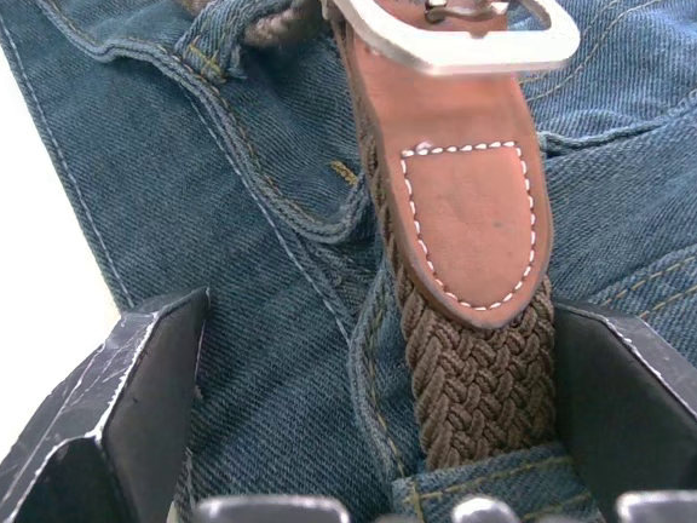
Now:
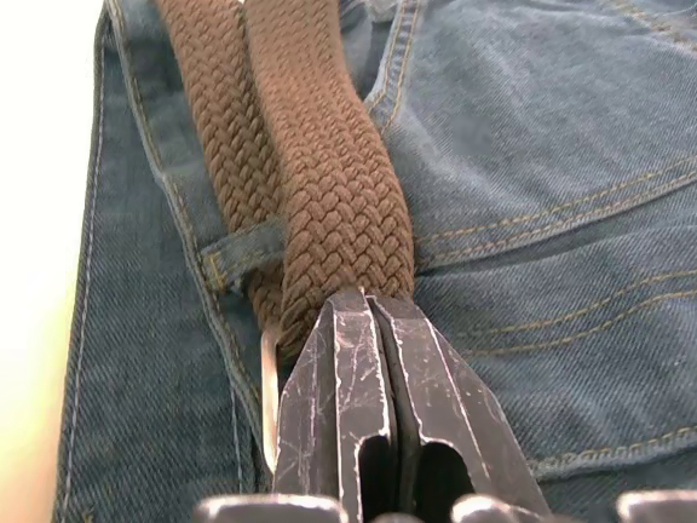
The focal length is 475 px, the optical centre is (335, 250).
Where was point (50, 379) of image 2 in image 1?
[74, 281]
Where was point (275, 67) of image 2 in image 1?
out of view
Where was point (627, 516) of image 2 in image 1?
on the gripper
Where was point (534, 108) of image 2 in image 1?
out of view
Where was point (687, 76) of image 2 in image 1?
out of view
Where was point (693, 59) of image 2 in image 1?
out of view
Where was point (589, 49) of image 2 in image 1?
out of view
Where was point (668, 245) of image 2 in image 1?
out of view
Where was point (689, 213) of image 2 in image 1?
out of view
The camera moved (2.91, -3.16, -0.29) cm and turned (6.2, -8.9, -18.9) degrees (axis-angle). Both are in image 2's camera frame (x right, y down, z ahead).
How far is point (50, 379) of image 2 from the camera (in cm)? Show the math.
Same point in image 1: (74, 281)
Lens distortion: small
Without the rotation = (74, 281) rotated by (-6.2, 8.9, 18.9) degrees = (157, 259)
Shift in y = 259 - 379 = -120 px
Pixels from centre = 259 - 250 = 9 px
Depth = (focal length × move down - pixels from centre × move ahead) / shift = (475 × (-3.16) - 9 × (-0.29)) / (-120) = (-1501 - (-2.61)) / (-120) = -1498.39 / (-120) = 12.5 cm
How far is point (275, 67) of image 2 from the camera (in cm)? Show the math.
Same point in image 1: out of view, so can't triangulate
Estimated depth ≈ 13.7 cm
